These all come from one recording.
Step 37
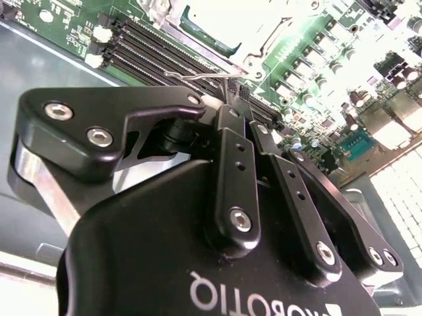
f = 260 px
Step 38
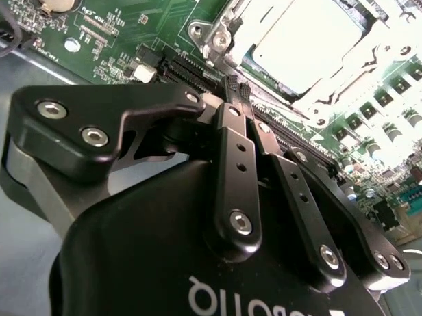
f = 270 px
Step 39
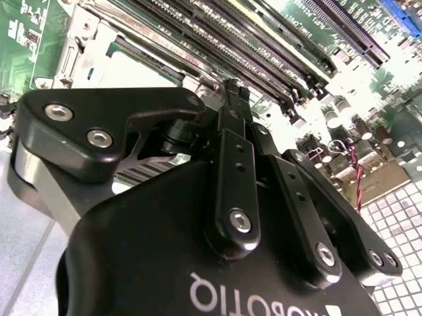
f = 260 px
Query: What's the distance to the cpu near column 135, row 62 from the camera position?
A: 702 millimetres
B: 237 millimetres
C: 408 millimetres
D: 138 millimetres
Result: D
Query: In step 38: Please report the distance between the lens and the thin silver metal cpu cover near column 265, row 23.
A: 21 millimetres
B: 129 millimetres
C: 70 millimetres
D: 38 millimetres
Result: B
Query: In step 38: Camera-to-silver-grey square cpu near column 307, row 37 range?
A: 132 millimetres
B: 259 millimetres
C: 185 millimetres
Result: A
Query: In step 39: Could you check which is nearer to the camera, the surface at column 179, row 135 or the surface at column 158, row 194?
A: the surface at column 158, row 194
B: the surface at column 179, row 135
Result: A
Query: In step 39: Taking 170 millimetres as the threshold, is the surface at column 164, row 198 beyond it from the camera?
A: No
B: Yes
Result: A
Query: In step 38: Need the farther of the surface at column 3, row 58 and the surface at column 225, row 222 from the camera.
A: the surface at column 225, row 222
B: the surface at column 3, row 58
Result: B
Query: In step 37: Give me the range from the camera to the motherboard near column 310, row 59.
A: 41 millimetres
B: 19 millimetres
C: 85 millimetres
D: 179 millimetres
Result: D
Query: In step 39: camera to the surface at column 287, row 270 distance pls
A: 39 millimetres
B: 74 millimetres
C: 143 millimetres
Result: B
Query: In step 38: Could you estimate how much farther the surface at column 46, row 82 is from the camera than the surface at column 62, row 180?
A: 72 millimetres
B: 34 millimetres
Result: A
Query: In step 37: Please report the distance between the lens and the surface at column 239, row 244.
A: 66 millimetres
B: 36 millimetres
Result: A
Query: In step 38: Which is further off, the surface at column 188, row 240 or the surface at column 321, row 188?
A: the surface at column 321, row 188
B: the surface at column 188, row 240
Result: A
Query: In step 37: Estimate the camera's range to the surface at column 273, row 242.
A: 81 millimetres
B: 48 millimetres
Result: A
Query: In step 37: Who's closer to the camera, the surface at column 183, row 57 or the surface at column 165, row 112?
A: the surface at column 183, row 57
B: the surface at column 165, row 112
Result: B
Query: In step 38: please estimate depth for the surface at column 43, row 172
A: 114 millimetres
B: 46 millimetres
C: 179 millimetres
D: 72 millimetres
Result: D
